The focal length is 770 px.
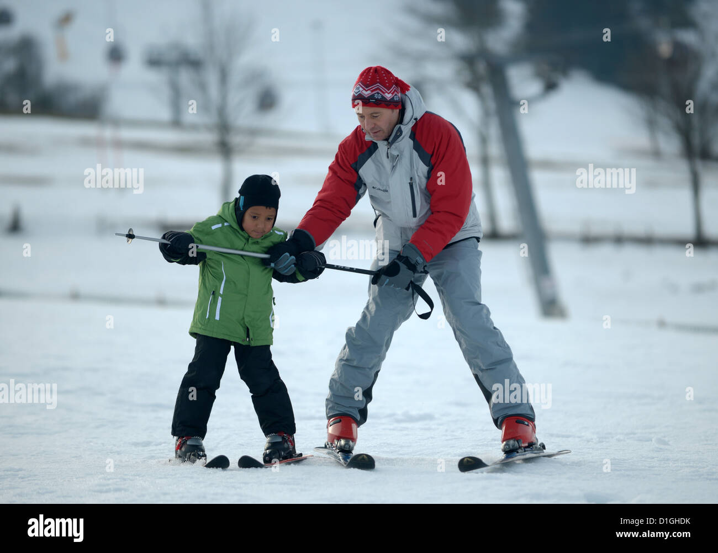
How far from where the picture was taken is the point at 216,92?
78.4 feet

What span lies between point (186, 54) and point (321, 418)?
23051mm

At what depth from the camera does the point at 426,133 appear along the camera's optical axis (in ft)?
11.3

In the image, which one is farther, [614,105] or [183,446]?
[614,105]

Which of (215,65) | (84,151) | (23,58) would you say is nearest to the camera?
(215,65)

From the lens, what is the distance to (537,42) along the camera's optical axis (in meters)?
24.9

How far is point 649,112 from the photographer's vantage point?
24.6 meters

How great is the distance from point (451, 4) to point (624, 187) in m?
9.89

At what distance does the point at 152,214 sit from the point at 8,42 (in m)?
29.5

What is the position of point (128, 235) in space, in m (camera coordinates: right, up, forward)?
(-0.97, 0.17, 3.26)

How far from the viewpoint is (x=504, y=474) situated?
3.11 metres

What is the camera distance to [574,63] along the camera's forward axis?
53625mm

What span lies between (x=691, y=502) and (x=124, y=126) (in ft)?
124

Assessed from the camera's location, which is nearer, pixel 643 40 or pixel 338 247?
pixel 338 247

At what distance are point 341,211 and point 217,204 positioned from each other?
19849 millimetres

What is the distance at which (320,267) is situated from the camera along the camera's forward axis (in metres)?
3.49

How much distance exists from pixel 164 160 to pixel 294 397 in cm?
2571

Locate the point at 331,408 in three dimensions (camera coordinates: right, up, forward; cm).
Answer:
(-13, -62, 361)

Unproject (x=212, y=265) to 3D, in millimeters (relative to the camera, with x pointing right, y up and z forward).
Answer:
(-657, 48, 3479)

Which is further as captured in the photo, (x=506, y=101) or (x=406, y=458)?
(x=506, y=101)

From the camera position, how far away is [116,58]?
25.0 meters

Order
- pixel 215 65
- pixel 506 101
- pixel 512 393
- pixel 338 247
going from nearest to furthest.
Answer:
pixel 512 393 < pixel 506 101 < pixel 338 247 < pixel 215 65

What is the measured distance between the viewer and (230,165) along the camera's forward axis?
22.8m
